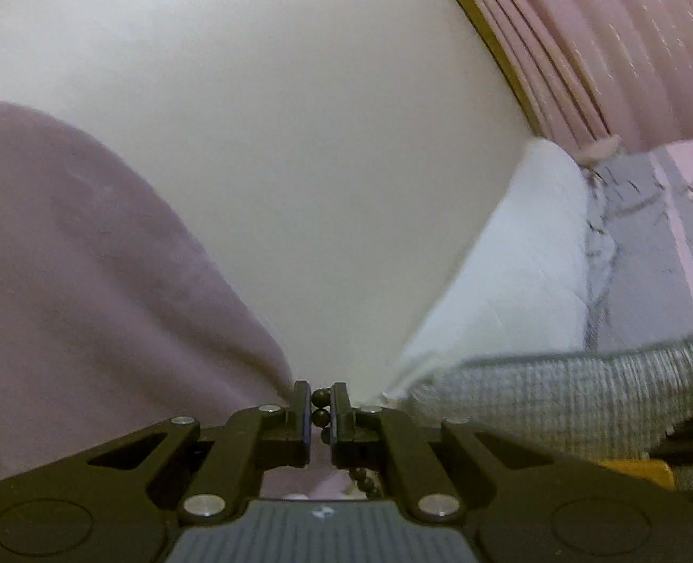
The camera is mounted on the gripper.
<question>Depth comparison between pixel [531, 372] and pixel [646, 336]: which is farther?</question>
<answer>I'd go with pixel [646, 336].</answer>
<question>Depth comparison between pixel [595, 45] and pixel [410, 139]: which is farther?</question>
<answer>I'd go with pixel [595, 45].</answer>
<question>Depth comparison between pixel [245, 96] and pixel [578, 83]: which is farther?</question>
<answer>I'd go with pixel [578, 83].</answer>
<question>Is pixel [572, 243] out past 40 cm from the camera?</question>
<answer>Yes.</answer>
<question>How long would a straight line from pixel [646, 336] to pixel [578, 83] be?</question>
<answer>I get 150 cm.</answer>
